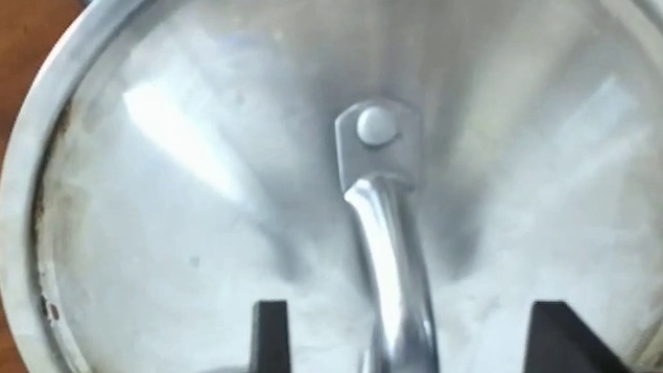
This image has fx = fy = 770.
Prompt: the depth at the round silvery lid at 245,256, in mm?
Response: 175 millimeters

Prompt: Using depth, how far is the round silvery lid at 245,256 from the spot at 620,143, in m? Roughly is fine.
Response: 0.09 meters

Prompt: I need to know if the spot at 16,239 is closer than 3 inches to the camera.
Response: Nope

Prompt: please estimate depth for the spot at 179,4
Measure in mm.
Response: 164 millimeters

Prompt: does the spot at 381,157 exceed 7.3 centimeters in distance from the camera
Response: Yep

